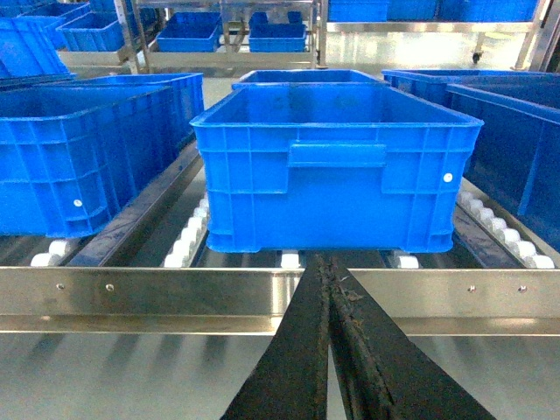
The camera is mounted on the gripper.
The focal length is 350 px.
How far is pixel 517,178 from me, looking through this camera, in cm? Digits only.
55
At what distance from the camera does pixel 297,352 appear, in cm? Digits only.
7
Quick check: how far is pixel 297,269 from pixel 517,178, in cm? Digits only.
40
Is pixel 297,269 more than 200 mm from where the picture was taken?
Yes.
